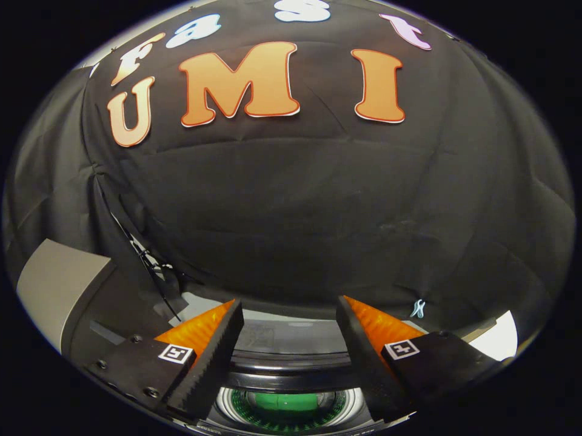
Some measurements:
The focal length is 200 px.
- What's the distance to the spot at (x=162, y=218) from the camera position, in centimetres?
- I'd estimate 74.7 centimetres.
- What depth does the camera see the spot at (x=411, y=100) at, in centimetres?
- I'd estimate 41.6 centimetres.
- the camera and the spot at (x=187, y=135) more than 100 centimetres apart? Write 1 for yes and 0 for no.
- 0
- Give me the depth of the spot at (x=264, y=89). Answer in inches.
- Depth: 17.4 inches.
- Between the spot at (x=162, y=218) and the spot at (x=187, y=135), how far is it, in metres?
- ~0.455 metres
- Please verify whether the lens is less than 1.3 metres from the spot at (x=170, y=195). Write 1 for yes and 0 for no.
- 1
